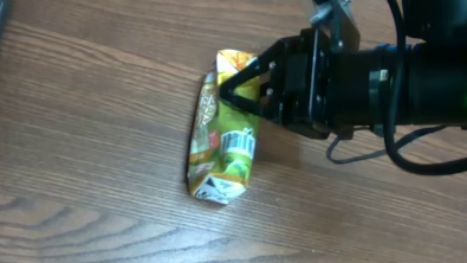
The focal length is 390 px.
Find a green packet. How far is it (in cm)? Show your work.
Location: (226, 128)
Opposite edges: (195, 121), (257, 132)
Apparent size = √((257 − 195)² + (132 − 121)²) = 63 px
Real size ≈ 5.6 cm
Distance = focal length × real size / apparent size = 390 × 5.6 / 63 = 34.7 cm
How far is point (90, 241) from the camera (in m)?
0.316
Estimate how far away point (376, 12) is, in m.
0.488
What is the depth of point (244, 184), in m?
0.319
